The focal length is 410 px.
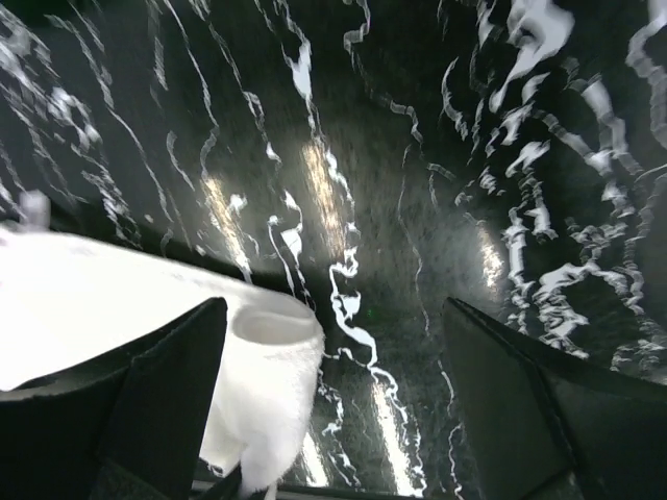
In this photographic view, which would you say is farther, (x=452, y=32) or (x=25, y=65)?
(x=25, y=65)

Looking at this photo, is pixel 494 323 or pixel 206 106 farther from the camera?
pixel 206 106

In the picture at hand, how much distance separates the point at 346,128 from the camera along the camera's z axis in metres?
0.24

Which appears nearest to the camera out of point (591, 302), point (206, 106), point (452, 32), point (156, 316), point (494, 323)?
point (494, 323)

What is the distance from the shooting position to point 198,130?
0.901 ft

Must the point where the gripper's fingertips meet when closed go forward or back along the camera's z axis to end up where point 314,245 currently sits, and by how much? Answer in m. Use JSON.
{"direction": "forward", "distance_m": 0.136}

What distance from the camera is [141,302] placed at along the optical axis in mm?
347

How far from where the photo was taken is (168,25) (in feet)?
0.82

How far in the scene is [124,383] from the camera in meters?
0.08

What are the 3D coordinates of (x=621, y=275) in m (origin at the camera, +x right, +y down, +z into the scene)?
(0.164, 0.012, 0.233)

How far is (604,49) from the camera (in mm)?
194

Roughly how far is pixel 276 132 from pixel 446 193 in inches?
4.44

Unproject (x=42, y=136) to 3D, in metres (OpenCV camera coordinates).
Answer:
(-0.232, -0.092, 0.317)

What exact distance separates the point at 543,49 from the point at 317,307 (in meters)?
0.21

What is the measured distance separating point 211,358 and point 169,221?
0.21m

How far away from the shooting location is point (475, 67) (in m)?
0.21

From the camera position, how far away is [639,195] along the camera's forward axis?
0.702ft

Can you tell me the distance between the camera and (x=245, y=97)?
256mm

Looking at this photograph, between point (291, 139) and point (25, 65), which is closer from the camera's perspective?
point (291, 139)

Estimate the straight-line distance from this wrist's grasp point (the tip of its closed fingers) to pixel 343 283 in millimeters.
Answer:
142

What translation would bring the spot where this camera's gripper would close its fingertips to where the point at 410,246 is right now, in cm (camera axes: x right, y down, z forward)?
(4.9, -2.5, 11.5)

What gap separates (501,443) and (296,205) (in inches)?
8.15

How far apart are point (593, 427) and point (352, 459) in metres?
0.34

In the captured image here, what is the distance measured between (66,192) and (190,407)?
11.87 inches

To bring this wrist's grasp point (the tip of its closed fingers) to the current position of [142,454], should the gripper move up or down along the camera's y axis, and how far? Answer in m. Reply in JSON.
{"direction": "down", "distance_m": 0.023}

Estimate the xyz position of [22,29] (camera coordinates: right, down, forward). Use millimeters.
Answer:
(-220, -157, 283)

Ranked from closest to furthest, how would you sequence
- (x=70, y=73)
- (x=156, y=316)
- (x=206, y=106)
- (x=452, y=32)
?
(x=452, y=32) → (x=206, y=106) → (x=70, y=73) → (x=156, y=316)
